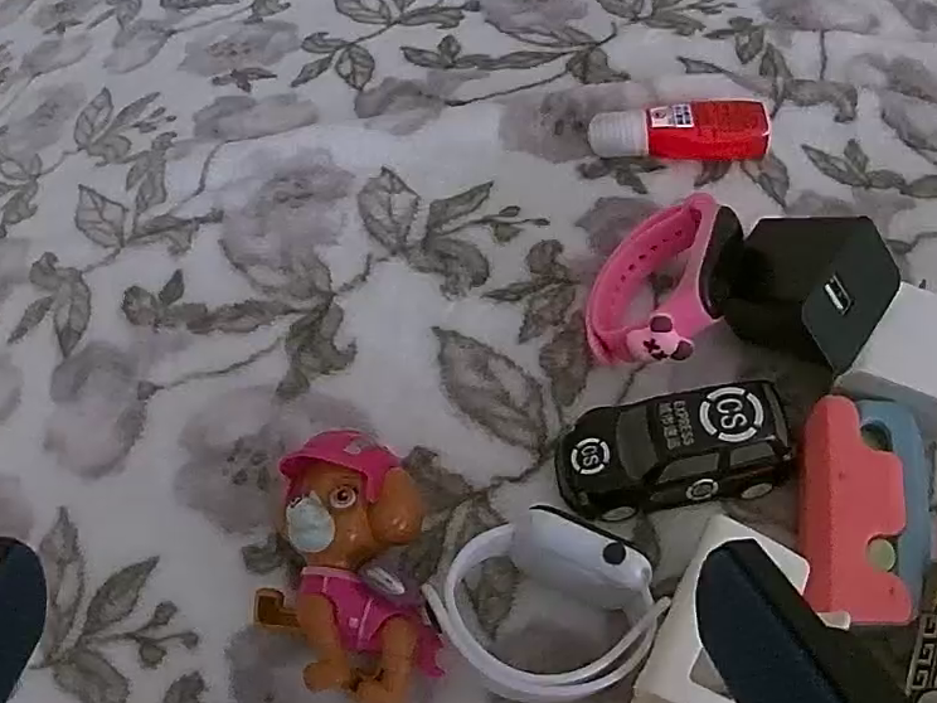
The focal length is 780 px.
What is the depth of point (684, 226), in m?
0.249
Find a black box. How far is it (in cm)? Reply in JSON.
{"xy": [812, 285], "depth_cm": 19.2}
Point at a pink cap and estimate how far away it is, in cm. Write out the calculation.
Pixel: (352, 450)
Opposite edges: (297, 449), (387, 472)
Size in pixels = sqrt((387 - 297)^2 + (472 - 449)^2) = 93 px
Real size: about 2.6 cm
Depth = focal length * real size / size in pixels = 780 * 2.6 / 93 = 21.8 cm
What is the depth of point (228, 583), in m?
0.233
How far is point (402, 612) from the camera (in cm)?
19.6
